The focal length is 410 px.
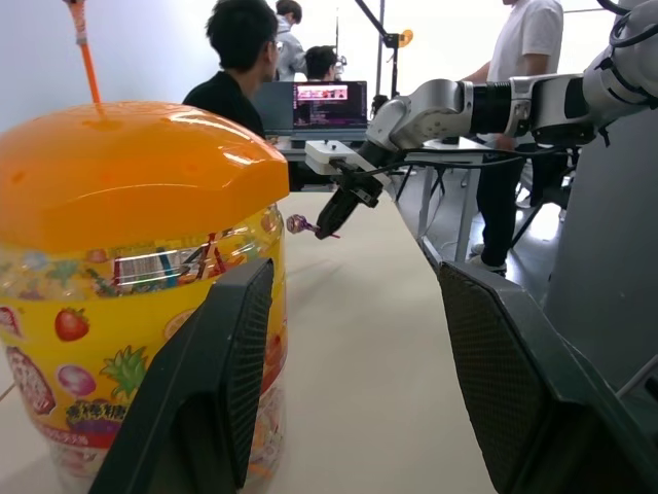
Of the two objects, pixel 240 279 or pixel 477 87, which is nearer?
pixel 240 279

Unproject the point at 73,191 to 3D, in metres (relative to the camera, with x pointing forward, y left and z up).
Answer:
(0.132, 0.082, 0.019)

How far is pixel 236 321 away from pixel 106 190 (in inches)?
3.61

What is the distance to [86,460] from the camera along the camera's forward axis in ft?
0.591

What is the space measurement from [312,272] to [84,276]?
40.7 cm

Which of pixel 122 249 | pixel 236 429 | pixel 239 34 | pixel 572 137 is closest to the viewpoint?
pixel 236 429

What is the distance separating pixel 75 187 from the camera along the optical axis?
0.133m

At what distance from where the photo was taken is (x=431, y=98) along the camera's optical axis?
44.1 cm

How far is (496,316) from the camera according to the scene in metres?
0.071

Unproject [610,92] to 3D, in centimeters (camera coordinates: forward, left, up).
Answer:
(38.1, -27.0, 14.9)

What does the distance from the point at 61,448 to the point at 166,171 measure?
13.6cm

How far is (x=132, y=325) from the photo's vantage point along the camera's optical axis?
15.3cm

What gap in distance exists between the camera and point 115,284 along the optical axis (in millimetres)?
145

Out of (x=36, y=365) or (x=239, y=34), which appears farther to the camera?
(x=239, y=34)

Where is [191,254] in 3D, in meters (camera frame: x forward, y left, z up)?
(0.151, 0.049, -0.002)

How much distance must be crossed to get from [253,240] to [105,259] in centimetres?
5.4

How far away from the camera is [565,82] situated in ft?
1.367

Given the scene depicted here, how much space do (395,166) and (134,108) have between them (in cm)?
35.1

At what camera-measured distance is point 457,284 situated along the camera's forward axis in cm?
9.1

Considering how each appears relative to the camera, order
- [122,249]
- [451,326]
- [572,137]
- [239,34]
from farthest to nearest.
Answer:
[239,34]
[572,137]
[122,249]
[451,326]

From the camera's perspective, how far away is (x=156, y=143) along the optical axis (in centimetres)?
15.1

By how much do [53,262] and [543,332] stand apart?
0.150 m

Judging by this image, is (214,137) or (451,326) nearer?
(451,326)
